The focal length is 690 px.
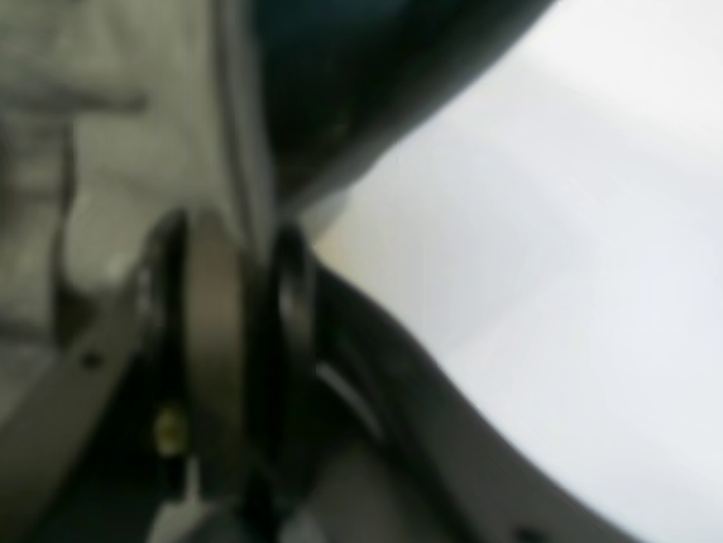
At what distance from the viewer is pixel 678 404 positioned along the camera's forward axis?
0.173m

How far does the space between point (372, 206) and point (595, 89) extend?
53mm

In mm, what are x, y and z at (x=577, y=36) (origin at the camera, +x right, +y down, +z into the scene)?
(44, -49, 157)

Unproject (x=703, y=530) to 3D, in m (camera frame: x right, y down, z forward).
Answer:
(0.079, 0.062, 0.178)

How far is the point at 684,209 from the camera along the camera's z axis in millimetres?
164

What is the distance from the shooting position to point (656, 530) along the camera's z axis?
17.9 cm

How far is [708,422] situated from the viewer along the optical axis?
17.3cm

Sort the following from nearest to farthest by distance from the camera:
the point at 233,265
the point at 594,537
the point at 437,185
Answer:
the point at 594,537 < the point at 233,265 < the point at 437,185

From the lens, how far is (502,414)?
0.176 m

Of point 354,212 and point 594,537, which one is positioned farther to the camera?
point 354,212

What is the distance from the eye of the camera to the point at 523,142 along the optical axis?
0.162m

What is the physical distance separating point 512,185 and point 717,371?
2.43 inches

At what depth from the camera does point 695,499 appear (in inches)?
6.95

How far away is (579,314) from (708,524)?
0.059 m

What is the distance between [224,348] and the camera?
0.291 feet

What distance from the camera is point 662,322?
0.169 metres

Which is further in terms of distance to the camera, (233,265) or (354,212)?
(354,212)

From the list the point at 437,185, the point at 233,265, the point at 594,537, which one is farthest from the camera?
the point at 437,185

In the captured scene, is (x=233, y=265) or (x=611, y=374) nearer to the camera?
(x=233, y=265)

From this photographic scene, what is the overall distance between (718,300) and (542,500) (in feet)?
0.394

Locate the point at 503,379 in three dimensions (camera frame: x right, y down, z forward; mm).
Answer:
(33, 26, 174)

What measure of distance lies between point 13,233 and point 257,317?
0.096m
